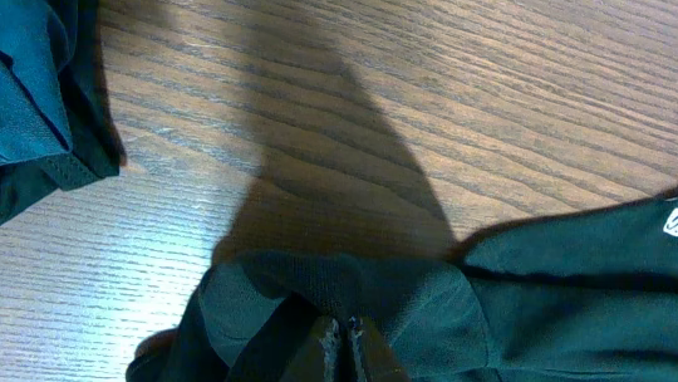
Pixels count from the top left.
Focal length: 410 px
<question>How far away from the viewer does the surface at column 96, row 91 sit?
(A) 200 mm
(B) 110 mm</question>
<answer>A</answer>
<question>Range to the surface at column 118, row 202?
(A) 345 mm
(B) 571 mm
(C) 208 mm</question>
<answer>C</answer>
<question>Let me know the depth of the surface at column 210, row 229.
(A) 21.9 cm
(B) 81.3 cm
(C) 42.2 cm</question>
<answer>A</answer>
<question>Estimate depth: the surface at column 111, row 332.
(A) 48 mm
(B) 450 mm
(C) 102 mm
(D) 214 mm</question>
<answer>D</answer>
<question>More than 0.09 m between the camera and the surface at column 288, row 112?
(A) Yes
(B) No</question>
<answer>A</answer>
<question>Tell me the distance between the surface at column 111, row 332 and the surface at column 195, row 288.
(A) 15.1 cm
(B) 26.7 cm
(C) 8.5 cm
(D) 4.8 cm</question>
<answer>D</answer>
